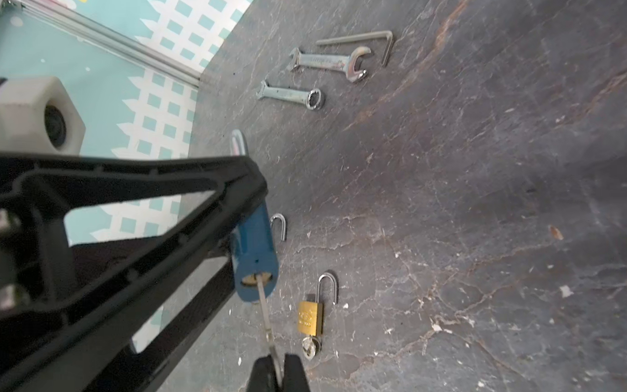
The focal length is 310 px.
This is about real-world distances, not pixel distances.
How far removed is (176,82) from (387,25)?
0.687 m

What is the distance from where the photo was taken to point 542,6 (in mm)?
188

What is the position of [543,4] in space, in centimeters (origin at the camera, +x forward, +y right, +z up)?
(18.8, 12.6, 9.9)

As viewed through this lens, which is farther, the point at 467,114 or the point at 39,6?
the point at 39,6

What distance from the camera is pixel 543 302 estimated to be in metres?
0.157

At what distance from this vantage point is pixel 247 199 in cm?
9.5

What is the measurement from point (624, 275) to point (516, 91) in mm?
98

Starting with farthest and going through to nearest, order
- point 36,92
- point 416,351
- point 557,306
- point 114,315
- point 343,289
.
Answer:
point 343,289 → point 416,351 → point 557,306 → point 36,92 → point 114,315

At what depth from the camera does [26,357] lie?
2.17 inches

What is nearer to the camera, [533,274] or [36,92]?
[36,92]

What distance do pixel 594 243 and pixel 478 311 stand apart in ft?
0.190

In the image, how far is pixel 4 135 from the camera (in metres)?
0.109

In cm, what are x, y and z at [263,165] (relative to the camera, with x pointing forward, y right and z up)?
(39.6, -6.7, 3.7)

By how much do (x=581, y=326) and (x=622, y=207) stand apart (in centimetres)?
5.0

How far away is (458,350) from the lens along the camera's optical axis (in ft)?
0.583

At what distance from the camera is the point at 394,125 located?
0.813 feet

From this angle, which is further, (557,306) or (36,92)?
(557,306)

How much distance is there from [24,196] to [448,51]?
0.808 ft

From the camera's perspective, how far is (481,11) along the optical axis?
0.215 metres

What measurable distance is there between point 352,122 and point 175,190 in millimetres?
214

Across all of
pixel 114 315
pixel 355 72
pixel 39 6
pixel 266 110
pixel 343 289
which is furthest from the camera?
pixel 39 6

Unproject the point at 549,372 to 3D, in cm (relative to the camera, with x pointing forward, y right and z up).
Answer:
(14.9, 10.5, -7.4)

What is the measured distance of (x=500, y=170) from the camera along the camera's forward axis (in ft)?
0.603
